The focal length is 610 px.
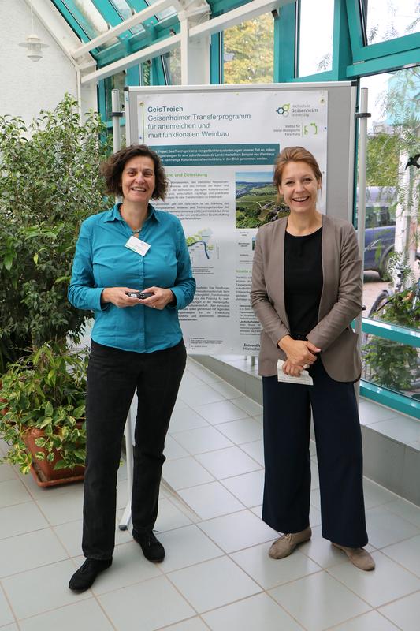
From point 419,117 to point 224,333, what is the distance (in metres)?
1.67

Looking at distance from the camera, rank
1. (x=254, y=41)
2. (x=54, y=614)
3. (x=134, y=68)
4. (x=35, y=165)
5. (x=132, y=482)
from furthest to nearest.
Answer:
1. (x=134, y=68)
2. (x=254, y=41)
3. (x=35, y=165)
4. (x=132, y=482)
5. (x=54, y=614)

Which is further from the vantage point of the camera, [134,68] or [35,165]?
[134,68]

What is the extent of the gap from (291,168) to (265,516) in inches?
58.1

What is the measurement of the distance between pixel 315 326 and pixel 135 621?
1261mm

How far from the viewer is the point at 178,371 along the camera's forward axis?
240 cm

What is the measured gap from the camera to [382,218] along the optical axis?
3656mm

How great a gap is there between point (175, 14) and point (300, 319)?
455cm

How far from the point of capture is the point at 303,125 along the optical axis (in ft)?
8.66

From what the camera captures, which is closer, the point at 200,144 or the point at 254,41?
the point at 200,144

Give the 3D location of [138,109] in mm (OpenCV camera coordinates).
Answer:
(-320, -921, 2713)

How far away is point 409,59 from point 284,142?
1164mm

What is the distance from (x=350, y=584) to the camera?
7.82 feet

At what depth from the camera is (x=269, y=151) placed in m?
2.68

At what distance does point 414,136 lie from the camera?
3.38 m

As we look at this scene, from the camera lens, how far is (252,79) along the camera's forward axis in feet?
16.2

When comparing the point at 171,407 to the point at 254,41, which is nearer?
the point at 171,407

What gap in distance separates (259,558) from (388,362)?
5.17 feet

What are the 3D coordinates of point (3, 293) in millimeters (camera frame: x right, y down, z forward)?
(-1181, -124, 3473)

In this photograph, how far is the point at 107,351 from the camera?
7.48ft

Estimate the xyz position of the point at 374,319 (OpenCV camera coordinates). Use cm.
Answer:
(102, 2, 375)

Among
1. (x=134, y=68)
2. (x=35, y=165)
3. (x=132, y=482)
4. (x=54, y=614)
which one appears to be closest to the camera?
(x=54, y=614)

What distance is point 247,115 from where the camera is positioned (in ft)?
8.75
